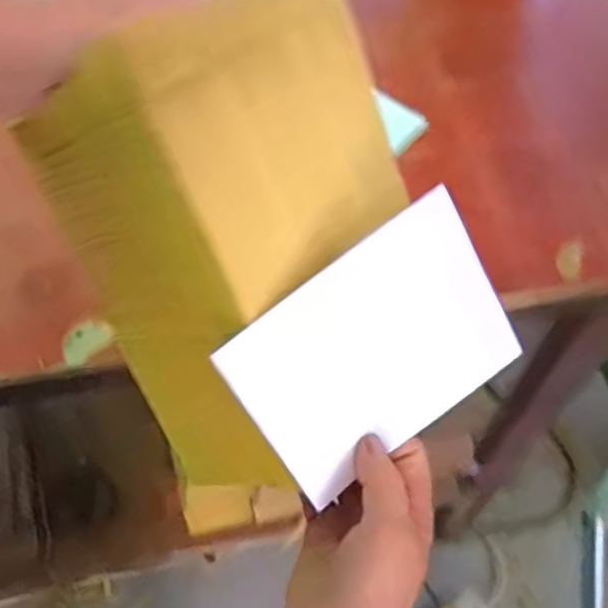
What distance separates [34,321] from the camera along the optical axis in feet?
1.746

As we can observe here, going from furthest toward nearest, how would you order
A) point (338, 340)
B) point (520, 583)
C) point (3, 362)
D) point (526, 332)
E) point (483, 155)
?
point (520, 583), point (526, 332), point (483, 155), point (3, 362), point (338, 340)

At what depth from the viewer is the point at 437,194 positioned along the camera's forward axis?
1.217 feet

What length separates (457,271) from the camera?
0.386m

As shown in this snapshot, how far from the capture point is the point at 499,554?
1334 millimetres

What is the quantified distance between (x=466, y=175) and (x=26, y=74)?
15.87 inches

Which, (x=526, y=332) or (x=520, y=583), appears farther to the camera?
(x=520, y=583)

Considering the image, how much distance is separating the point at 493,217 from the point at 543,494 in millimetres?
887

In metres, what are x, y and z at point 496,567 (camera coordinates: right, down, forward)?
(0.382, 0.522, 1.325)

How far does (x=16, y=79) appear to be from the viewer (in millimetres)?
336

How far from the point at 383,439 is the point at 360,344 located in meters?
0.056

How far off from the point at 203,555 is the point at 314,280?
107.8 centimetres

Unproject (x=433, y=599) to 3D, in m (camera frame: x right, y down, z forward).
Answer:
(0.267, 0.610, 1.372)

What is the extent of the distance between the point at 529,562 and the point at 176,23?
1.256 metres

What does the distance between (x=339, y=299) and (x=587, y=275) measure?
316mm

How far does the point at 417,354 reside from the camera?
385 mm

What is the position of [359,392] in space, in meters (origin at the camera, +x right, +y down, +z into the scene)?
(0.030, 0.049, 0.375)

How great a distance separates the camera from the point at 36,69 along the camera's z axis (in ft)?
1.105

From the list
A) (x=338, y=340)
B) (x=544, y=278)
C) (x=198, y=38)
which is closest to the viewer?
(x=198, y=38)

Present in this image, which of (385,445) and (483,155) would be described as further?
(483,155)

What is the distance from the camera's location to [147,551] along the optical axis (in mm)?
906

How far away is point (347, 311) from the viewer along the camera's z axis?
36.3cm

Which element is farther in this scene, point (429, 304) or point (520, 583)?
point (520, 583)
